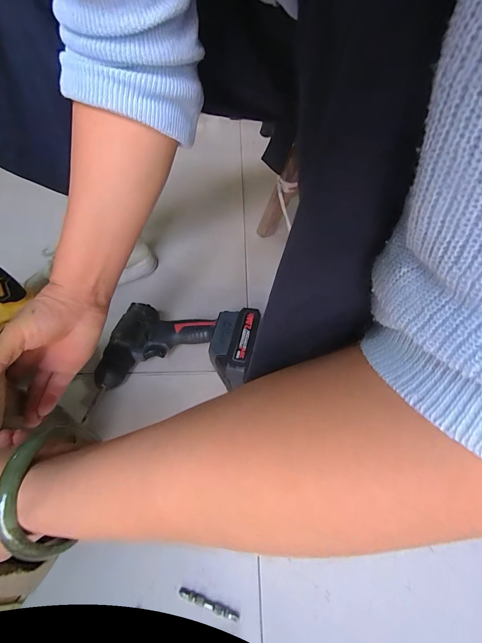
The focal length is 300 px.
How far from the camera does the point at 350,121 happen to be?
0.462ft

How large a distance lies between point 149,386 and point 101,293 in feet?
0.661

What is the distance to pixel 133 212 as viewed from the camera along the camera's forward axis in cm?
28.6

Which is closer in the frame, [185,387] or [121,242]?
[121,242]

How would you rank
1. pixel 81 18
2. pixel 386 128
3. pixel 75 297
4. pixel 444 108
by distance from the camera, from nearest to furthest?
pixel 444 108 → pixel 386 128 → pixel 81 18 → pixel 75 297

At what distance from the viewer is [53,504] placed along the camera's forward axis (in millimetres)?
147

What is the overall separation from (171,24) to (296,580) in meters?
0.498

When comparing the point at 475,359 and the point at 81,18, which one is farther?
the point at 81,18

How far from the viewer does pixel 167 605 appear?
0.298 m

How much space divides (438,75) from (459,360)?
0.062 meters

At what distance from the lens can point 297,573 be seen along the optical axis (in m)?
0.314

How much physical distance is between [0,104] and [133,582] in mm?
560

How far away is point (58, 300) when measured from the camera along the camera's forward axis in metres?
0.284

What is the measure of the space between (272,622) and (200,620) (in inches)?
2.69

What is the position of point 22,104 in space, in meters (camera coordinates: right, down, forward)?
(-0.264, -0.262, 0.368)

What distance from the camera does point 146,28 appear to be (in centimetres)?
21.2

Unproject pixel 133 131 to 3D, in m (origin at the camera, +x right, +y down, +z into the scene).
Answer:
(-0.091, -0.162, 0.259)

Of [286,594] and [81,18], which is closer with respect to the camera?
[81,18]

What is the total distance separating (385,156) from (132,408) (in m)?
0.435

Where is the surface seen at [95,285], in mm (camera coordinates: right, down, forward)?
(-142, -35, 296)

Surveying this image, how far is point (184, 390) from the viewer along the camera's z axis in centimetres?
46.5

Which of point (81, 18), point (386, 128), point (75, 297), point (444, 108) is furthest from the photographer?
point (75, 297)

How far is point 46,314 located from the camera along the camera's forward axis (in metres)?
0.280
